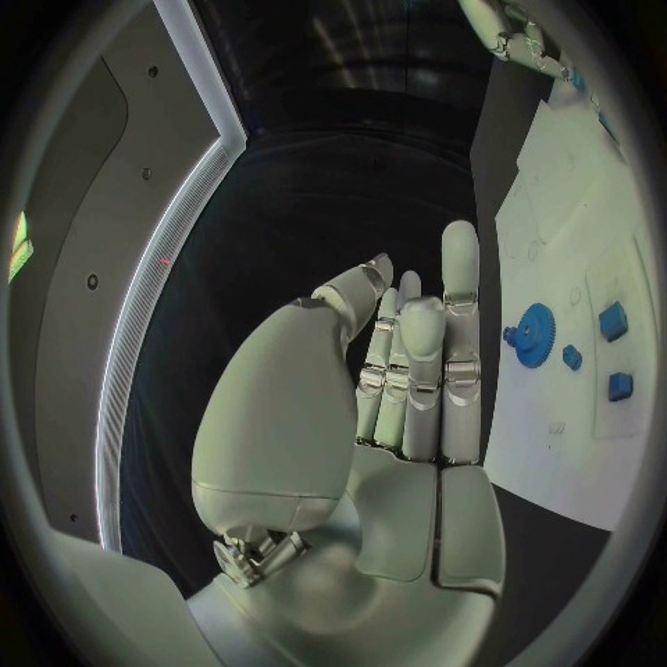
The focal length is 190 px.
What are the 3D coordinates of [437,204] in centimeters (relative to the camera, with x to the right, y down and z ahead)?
(42.4, -43.5, 65.4)

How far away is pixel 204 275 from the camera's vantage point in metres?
0.920

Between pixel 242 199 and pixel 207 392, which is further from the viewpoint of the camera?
pixel 242 199

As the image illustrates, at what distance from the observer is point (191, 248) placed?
3.555 ft

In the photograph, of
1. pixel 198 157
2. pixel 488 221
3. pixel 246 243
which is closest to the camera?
pixel 488 221

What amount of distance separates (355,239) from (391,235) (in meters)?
0.141

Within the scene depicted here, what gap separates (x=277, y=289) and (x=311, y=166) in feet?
2.229

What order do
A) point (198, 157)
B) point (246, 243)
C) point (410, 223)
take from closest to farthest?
point (410, 223)
point (246, 243)
point (198, 157)

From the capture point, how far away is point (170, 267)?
1.136 meters

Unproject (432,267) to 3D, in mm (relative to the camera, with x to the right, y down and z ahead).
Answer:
(334, -184, 586)

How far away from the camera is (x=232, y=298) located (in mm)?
798

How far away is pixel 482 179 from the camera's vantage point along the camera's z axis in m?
0.350

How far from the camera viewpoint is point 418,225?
64.6 cm

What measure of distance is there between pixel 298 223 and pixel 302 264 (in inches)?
8.33

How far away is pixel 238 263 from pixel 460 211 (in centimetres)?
104.7

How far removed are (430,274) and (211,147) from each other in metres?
2.071

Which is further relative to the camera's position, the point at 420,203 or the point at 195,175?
the point at 195,175

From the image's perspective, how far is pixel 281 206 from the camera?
886 mm

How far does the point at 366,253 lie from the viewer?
0.669 metres

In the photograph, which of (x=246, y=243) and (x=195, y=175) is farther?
(x=195, y=175)

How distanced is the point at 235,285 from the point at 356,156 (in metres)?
0.847

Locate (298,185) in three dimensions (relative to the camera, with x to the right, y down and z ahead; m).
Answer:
(-0.210, -0.657, 0.905)

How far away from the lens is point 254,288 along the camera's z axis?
0.772 m
